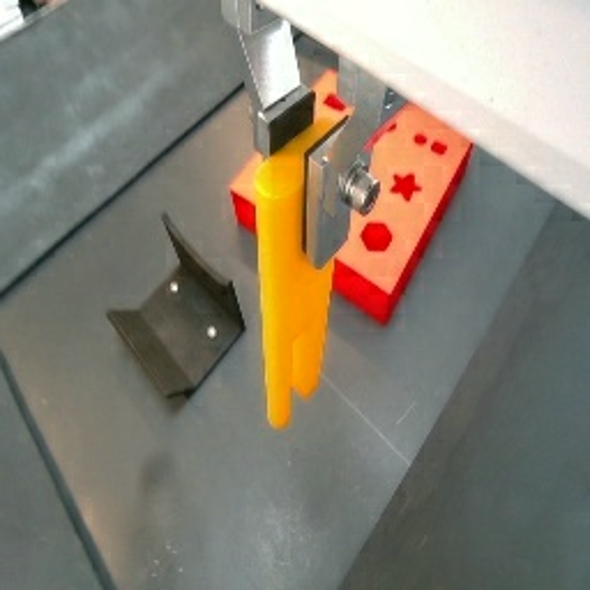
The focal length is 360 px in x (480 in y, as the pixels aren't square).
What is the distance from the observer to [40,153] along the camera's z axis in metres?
0.508

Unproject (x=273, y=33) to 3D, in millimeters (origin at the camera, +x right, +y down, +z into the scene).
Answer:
(-5, -67, 122)

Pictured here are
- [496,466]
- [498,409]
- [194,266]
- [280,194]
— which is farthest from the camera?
[194,266]

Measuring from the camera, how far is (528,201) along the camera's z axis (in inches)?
18.27

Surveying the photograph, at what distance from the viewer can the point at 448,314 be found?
0.407 m

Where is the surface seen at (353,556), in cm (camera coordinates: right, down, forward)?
(5.8, 17.4, 31.6)

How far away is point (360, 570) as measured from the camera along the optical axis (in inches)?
11.69

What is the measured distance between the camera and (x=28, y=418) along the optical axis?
0.406 m

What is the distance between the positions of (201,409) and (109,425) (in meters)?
0.104

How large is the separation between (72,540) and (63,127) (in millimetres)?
422

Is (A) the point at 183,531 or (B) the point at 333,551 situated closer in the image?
(B) the point at 333,551

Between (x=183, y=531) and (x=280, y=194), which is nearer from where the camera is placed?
(x=280, y=194)

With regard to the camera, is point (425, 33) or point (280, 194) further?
point (280, 194)

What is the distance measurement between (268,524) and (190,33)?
1.904ft

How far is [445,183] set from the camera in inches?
16.74

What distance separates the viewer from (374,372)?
15.24 inches

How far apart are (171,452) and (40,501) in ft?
0.408

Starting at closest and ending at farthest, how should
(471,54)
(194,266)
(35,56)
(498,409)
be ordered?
(471,54) → (498,409) → (194,266) → (35,56)

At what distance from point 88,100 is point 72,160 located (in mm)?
74

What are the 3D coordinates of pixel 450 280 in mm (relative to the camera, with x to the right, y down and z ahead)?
(193, -13, 426)

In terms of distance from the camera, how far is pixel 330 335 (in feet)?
1.351

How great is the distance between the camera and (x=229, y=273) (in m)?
0.466

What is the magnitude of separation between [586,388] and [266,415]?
274 mm
